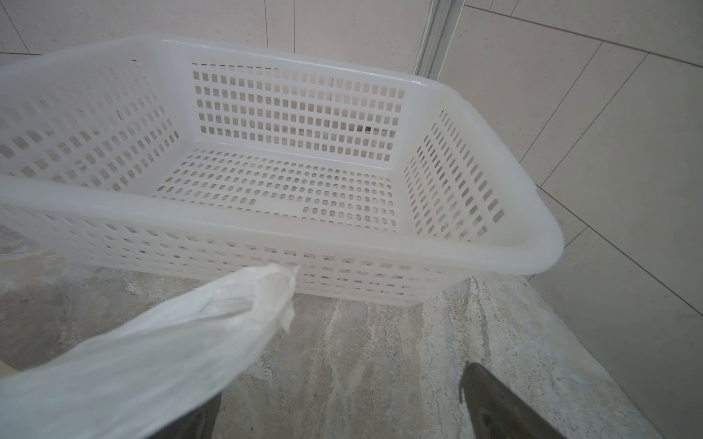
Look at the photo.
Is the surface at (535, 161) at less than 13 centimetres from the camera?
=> nope
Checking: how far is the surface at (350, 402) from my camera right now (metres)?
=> 0.158 metres
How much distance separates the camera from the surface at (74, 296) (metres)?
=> 0.178 metres
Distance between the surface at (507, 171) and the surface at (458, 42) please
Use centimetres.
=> 32.2 centimetres
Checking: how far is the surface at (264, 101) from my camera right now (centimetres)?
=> 29.7 centimetres
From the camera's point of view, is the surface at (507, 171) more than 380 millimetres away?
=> nope
